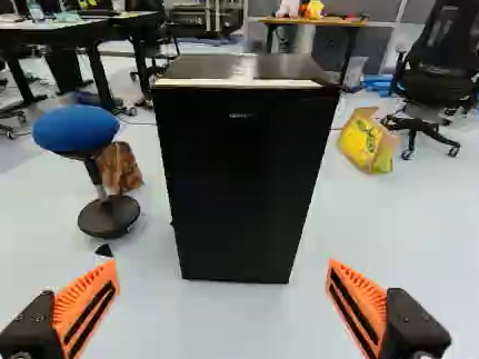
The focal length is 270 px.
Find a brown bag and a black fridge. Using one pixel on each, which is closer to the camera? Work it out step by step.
Brown bag: at (119, 167), depth ~ 149.0 cm
Black fridge: at (243, 181), depth ~ 78.7 cm
Comparison: 78.7 < 149.0
Closer to the camera: black fridge
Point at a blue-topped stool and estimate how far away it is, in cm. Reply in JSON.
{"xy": [77, 128], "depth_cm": 95.5}
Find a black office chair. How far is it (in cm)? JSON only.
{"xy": [448, 36], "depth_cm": 153.5}
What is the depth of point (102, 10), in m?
2.103
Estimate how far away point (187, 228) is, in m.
0.933
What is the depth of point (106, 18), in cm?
185.1
